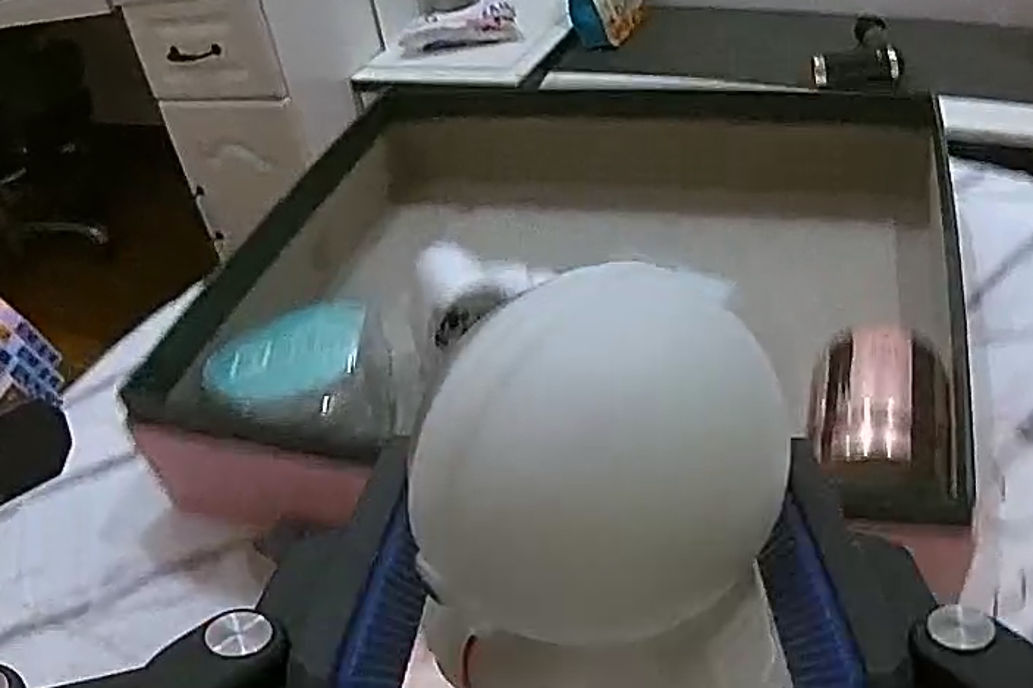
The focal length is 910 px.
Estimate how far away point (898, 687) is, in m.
0.07
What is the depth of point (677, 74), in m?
1.30
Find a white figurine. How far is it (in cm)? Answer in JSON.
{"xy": [596, 486], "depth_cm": 9.6}
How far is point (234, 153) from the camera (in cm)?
136.0
